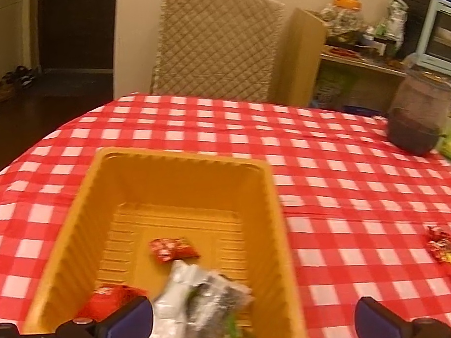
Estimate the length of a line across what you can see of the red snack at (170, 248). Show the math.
True span: about 4.4 cm
Edges: (152, 252), (192, 245)
Apparent span = sqrt((192 - 152)^2 + (252 - 245)^2) = 41 px
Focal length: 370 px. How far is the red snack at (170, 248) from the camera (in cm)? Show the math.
Distance = focal length * true span / apparent span = 370 * 4.4 / 41 = 39.7 cm
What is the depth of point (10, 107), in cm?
220.3
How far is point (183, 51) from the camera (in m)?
1.208
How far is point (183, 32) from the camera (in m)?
1.170
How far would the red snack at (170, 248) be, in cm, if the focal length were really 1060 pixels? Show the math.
Distance = focal length * true span / apparent span = 1060 * 4.4 / 41 = 113.8 cm
